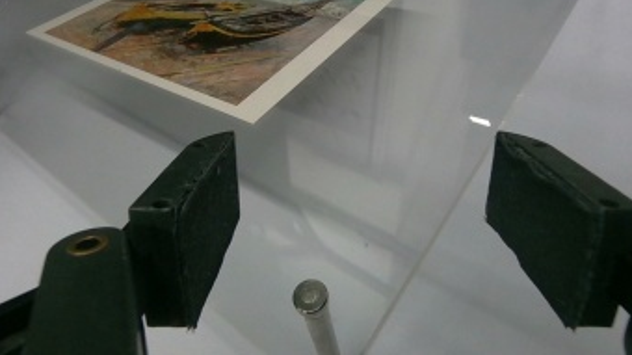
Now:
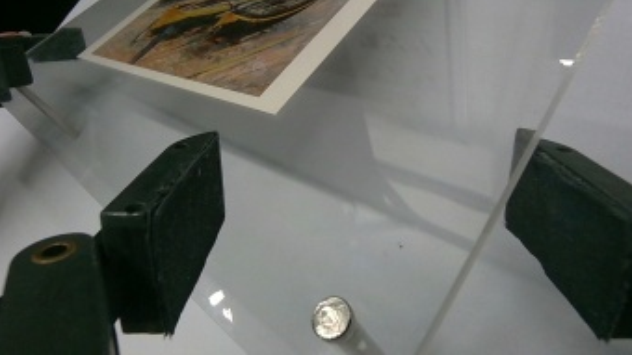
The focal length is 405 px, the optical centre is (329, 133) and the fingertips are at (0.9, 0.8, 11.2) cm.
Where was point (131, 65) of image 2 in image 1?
[94, 53]
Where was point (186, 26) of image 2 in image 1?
[158, 26]
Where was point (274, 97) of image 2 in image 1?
[251, 108]
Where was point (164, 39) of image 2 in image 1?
[133, 34]
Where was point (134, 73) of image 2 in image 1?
[99, 61]
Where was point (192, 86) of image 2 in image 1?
[165, 85]
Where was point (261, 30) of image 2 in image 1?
[238, 45]
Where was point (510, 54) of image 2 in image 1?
[429, 105]
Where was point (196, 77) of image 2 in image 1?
[169, 77]
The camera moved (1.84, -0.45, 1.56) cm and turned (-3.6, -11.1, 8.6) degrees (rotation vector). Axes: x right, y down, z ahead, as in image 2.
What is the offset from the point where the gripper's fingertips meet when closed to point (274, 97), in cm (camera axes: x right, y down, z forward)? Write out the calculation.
Same point in image 1: (251, 108)
Lens distortion: small
Corrected for the turn = (251, 108) rotated by (3.6, 11.1, -8.6) degrees = (325, 89)
Shift in x = 325 - 274 = 51 px
Pixels from centre = 325 - 329 = -4 px
Depth = (focal length * move right - pixels from centre * move ahead) / shift = (405 * 1.84 - (-4) * 1.56) / 51 = (745.2 - (-6.24)) / 51 = 751.44 / 51 = 14.7 cm
Right of the camera = (x - centre x) * depth / focal length = (274 - 329) * 14.7 / 405 = -2.0 cm
Down from the camera = (y - centre y) * depth / focal length = (97 - 133) * 14.7 / 405 = -1.3 cm
From the fingertips = (right, down, depth) - fingertips = (-2.0, -1.3, 14.7) - (0.9, 0.8, 11.2) = (-2.9, -2.1, 3.5) cm
Between the fingers? no
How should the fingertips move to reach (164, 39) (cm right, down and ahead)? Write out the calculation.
Same point in image 1: (133, 34)
Lens distortion: small
Corrected for the turn = (133, 34) rotated by (3.6, 11.1, -8.6) degrees = (207, 38)
Shift in x = 207 - 164 = 43 px
Pixels from centre = 207 - 329 = -122 px
Depth = (focal length * move right - pixels from centre * move ahead) / shift = (405 * 1.84 - (-122) * 1.56) / 43 = (745.2 - (-190.32)) / 43 = 935.52 / 43 = 21.8 cm
Right of the camera = (x - centre x) * depth / focal length = (164 - 329) * 21.8 / 405 = -8.9 cm
Down from the camera = (y - centre y) * depth / focal length = (39 - 133) * 21.8 / 405 = -5.1 cm
From the fingertips = (right, down, depth) - fingertips = (-8.9, -5.1, 21.8) - (0.9, 0.8, 11.2) = (-9.8, -5.9, 10.6) cm
Between the fingers? no
